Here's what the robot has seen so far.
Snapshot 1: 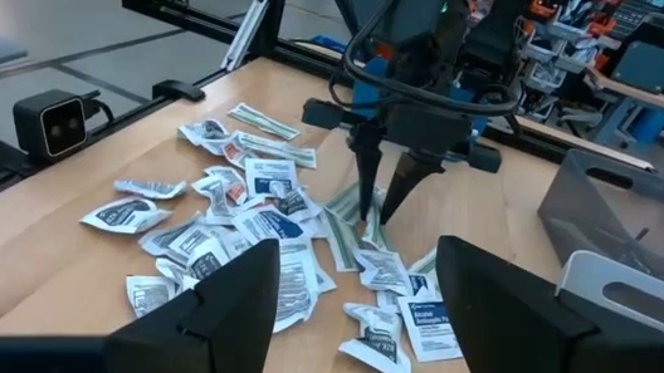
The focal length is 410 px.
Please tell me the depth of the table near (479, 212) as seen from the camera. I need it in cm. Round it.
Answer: The scene depth at the table near (479, 212) is 48 centimeters.
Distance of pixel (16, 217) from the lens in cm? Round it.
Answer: In camera coordinates, pixel (16, 217) has a depth of 29 centimeters.
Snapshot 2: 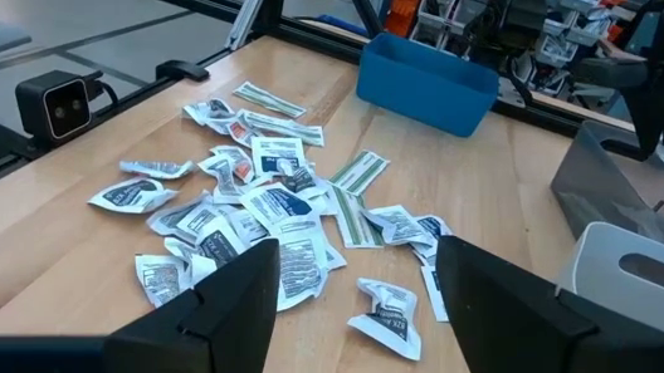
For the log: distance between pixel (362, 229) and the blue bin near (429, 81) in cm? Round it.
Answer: Pixel (362, 229) and the blue bin near (429, 81) are 26 centimeters apart.
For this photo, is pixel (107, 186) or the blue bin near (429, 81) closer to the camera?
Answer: In this photo, of pixel (107, 186) and the blue bin near (429, 81), the one closer to the camera is pixel (107, 186).
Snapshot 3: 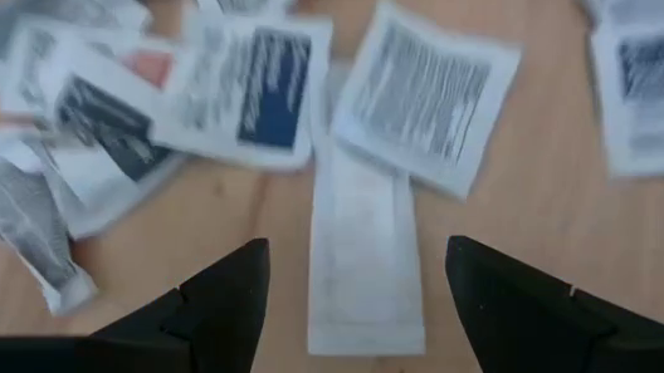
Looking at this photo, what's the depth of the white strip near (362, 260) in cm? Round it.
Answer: The distance from the camera to the white strip near (362, 260) is 13 centimeters.
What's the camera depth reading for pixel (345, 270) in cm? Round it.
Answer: Pixel (345, 270) lies at roughly 13 centimeters from the camera.
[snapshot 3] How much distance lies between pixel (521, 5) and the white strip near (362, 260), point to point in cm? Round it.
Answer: The Euclidean distance from pixel (521, 5) to the white strip near (362, 260) measures 10 centimeters.
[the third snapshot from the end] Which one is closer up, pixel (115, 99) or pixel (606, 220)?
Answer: Between pixel (115, 99) and pixel (606, 220), the one that comes first in depth is pixel (606, 220).
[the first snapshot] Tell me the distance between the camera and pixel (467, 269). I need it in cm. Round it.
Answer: In camera coordinates, pixel (467, 269) has a depth of 9 centimeters.
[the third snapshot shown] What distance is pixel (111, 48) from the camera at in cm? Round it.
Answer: The range from the camera to pixel (111, 48) is 12 centimeters.
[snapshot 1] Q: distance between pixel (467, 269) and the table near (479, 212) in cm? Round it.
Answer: As the crow flies, pixel (467, 269) to the table near (479, 212) is 41 centimeters.
